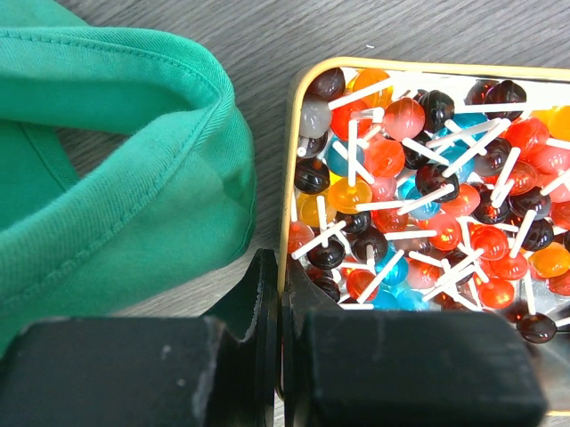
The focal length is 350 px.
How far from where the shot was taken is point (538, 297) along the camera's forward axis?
167 mm

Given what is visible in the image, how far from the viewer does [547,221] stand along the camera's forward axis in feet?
0.482

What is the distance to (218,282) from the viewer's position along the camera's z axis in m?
0.166

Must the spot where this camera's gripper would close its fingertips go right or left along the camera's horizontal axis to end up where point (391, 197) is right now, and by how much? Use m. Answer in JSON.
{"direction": "right", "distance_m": 0.046}

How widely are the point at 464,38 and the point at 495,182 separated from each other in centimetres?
5.8

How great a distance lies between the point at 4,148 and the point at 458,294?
197 mm

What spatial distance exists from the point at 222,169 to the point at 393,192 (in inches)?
2.72

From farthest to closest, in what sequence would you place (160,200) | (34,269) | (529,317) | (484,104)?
(529,317), (484,104), (160,200), (34,269)

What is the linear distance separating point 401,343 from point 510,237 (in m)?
0.148

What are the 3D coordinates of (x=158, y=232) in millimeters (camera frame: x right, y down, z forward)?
(-35, 5, 97)

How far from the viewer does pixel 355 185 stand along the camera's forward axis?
0.137m

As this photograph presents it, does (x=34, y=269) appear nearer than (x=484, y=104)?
Yes

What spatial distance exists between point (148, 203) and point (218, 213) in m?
0.032

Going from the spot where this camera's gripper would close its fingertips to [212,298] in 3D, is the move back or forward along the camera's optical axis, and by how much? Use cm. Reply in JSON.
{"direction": "forward", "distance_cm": 2.0}

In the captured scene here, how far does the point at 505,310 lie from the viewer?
167 millimetres

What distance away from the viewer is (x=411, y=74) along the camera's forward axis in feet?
0.424

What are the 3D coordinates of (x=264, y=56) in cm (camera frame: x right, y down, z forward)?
(-0.8, -6.1, 13.3)

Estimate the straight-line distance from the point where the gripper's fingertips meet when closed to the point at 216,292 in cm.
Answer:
4.0

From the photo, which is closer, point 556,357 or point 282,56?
point 282,56

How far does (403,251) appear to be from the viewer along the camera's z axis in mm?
150

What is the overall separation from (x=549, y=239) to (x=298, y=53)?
0.129m

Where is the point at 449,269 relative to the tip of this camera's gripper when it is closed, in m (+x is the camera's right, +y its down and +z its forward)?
(0.074, 0.005, 0.002)

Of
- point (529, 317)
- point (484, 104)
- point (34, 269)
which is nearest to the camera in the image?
point (34, 269)

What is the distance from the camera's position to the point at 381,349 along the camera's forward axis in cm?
3.2

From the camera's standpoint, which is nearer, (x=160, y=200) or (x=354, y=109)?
(x=160, y=200)

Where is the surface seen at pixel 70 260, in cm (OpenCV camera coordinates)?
(-4.7, 1.0, 7.6)

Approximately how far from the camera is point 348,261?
153 mm
